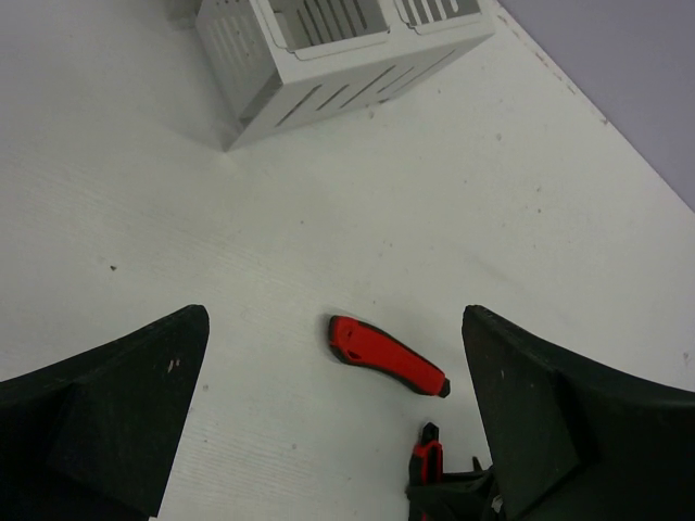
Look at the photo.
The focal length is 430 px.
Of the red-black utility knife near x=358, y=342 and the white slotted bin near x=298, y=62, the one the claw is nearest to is the white slotted bin.
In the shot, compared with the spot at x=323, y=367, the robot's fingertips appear higher.
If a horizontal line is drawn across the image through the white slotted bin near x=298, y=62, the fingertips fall below it.
